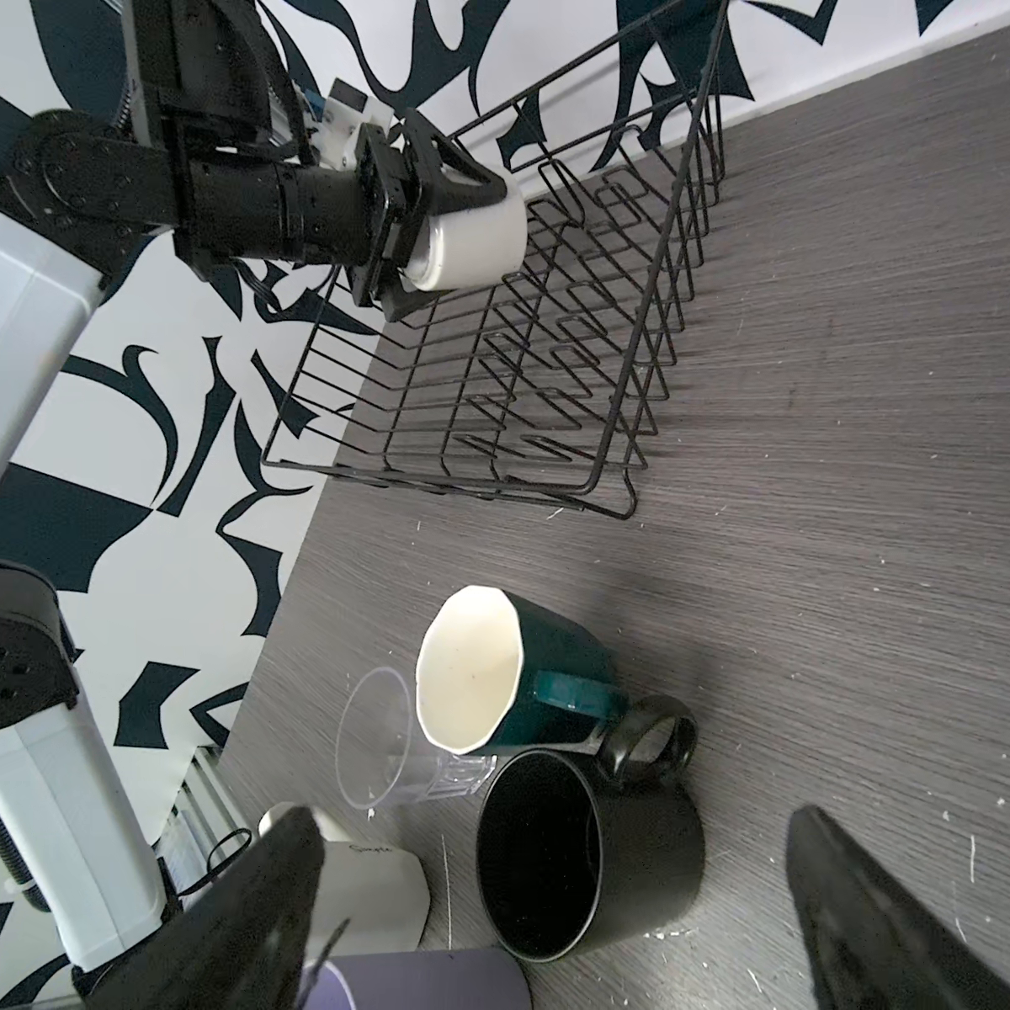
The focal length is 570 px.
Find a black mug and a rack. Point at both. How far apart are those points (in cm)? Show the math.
Black mug: pixel (628, 874), depth ≈ 25.4 cm
Rack: pixel (516, 384), depth ≈ 53.8 cm
Difference in the image plane ≈ 27.4 cm
Depth difference = 53.8 - 25.4 = 28.4 cm
Total distance = sqrt(difference in the image plane^2 + depth difference^2) = sqrt(27.4^2 + 28.4^2) = 39.5 cm
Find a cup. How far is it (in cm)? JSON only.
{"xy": [482, 692], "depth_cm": 35.0}
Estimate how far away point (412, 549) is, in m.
0.57
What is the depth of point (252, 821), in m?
0.60
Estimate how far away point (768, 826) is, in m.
0.29
